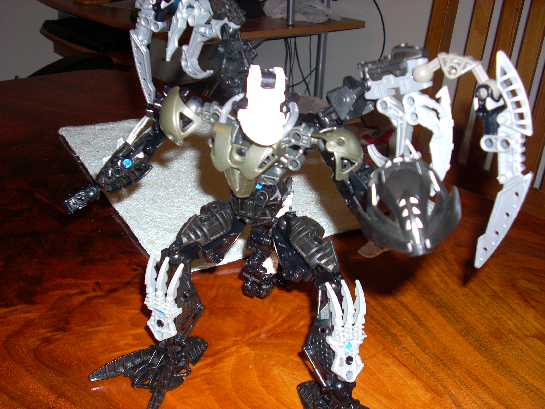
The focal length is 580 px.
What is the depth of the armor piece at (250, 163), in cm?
34.2
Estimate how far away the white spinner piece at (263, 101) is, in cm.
32.6
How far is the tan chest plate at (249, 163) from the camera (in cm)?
34.2
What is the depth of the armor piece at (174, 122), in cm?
38.0
